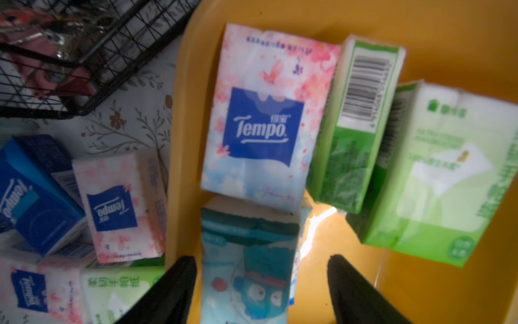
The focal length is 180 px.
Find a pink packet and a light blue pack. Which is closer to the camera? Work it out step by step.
Pink packet: pixel (119, 181), depth ~ 12.5 cm
Light blue pack: pixel (249, 233), depth ~ 8.8 cm
Comparison: 8.8 < 12.5
Closer to the camera: light blue pack
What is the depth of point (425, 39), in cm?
9.6
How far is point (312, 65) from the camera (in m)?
0.08
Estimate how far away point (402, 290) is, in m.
0.13
